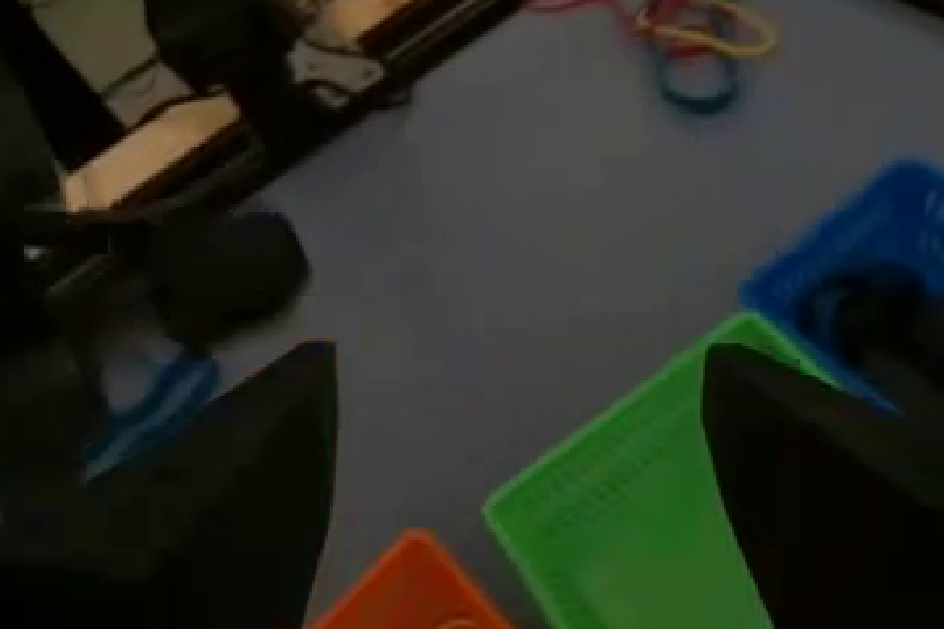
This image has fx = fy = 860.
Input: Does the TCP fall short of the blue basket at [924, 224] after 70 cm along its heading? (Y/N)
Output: N.
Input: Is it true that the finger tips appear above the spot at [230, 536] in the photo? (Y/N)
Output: Y.
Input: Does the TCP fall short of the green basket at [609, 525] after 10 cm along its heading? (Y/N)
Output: Y.
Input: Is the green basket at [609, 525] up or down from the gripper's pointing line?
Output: Down.
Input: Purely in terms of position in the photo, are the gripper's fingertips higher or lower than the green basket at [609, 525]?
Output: Higher.
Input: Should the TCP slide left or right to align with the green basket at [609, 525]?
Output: Right.
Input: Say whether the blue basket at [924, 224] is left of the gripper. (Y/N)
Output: N.
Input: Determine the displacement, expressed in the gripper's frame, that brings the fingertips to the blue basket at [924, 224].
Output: Right by 22.1 cm, down by 8.9 cm and forward by 29.8 cm.
